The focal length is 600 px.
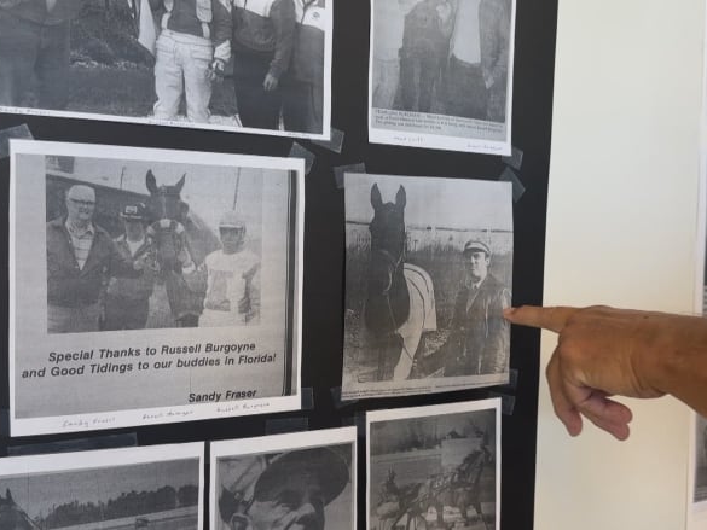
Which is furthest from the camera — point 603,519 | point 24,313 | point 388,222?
point 603,519

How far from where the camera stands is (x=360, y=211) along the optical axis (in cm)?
55

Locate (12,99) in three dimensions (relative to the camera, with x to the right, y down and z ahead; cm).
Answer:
(-25, -12, 46)

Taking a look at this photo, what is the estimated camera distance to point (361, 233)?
1.80ft

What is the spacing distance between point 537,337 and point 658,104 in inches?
11.6

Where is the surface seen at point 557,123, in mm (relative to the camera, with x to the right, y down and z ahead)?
(211, -146, 613)

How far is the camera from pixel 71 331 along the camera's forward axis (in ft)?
1.56

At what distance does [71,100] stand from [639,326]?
491 millimetres

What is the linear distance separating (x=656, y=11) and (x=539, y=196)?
25cm

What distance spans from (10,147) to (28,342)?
15 cm

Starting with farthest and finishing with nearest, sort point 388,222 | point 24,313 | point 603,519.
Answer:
point 603,519
point 388,222
point 24,313

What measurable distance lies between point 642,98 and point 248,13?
428 millimetres

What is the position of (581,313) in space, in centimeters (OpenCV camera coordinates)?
(21, 4, 54)

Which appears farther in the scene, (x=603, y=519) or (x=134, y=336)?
(x=603, y=519)

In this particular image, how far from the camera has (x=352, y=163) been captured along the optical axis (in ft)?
1.78

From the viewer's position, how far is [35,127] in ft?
1.52

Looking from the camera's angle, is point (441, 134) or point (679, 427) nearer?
point (441, 134)

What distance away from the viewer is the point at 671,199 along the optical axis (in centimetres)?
66

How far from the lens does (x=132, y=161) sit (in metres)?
0.49

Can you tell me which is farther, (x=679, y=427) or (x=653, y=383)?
(x=679, y=427)

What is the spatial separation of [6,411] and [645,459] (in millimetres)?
646

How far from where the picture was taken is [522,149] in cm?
60

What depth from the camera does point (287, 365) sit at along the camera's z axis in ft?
1.75
